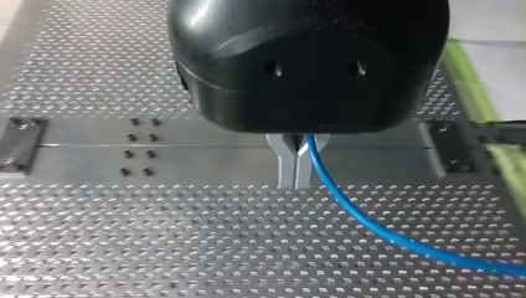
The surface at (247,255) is 0.0 centimetres above the table.
